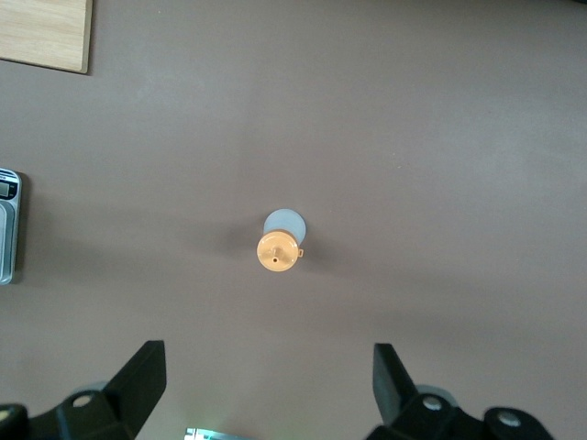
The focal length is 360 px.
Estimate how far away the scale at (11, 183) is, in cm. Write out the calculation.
Real size ≈ 19.3 cm
Edges: (11, 170), (11, 280)
Size in the image = 280 - 170 = 110 px
Distance from the camera = focal length × real size / size in the image = 360 × 19.3 / 110 = 63.2 cm
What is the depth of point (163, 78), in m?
0.574
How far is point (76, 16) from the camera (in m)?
0.547
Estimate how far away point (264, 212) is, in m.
0.606
